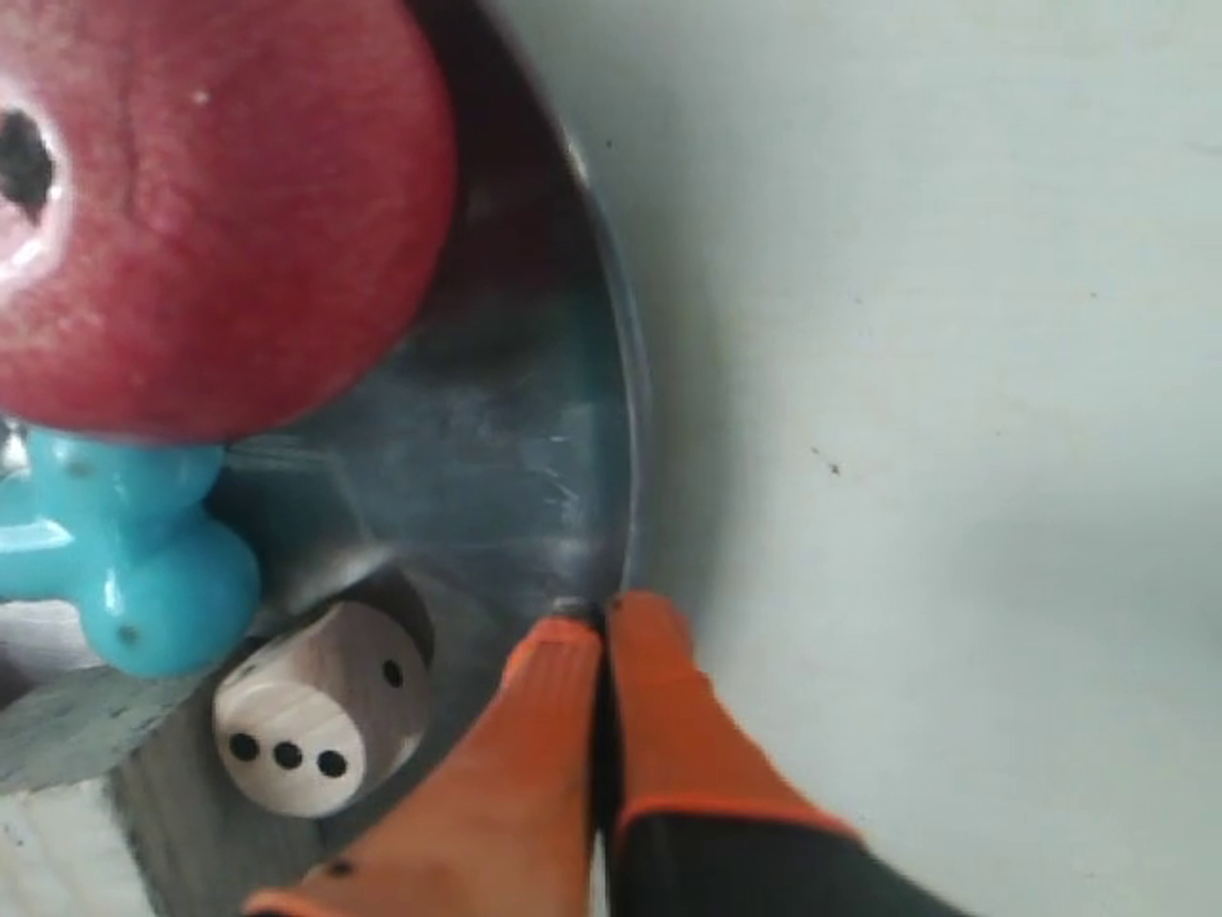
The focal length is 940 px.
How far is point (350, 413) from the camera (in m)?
0.180
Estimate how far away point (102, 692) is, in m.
0.187
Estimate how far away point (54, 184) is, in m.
0.100
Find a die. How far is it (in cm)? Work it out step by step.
Pixel: (319, 715)
Edges: (276, 640), (375, 788)
Apparent size = sqrt((375 - 276)^2 + (788 - 640)^2) = 178 px
True size ≈ 3.2 cm
Distance = focal length * true size / apparent size = 940 * 3.2 / 178 = 16.9 cm
